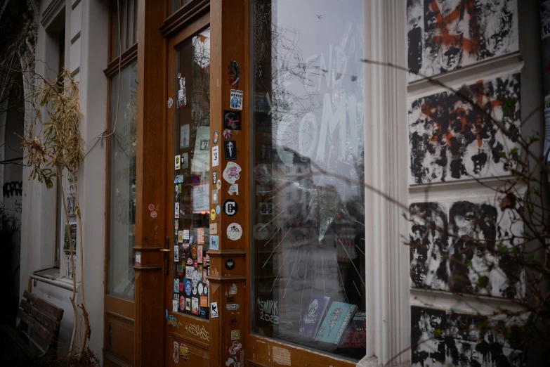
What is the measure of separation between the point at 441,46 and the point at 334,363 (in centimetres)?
178

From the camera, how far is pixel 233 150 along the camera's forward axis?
370 centimetres

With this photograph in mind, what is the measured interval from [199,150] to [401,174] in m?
2.63

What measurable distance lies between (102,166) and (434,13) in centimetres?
503

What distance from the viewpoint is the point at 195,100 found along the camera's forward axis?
454 cm

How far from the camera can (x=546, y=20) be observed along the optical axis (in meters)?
1.83

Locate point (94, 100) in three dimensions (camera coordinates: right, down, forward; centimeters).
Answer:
(-228, -105, 618)

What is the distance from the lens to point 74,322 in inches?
235

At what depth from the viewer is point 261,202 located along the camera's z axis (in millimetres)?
3596

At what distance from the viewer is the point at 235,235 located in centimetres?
367

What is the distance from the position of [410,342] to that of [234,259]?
1788mm

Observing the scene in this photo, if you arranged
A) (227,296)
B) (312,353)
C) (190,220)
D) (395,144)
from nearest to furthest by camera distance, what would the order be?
1. (395,144)
2. (312,353)
3. (227,296)
4. (190,220)

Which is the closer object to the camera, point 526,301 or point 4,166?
point 526,301

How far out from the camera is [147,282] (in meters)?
4.80

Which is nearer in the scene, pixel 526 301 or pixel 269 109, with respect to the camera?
pixel 526 301

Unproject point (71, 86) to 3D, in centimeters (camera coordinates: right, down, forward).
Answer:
(-261, -124, 629)

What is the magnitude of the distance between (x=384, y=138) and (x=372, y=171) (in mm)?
162

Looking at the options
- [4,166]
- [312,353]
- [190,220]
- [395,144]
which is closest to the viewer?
[395,144]

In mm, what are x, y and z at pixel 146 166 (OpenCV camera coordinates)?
(-1292, -173, 4910)

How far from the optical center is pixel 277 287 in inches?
133

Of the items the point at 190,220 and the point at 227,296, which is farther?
the point at 190,220

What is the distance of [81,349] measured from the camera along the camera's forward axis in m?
5.36

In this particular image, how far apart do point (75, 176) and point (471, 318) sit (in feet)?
17.8
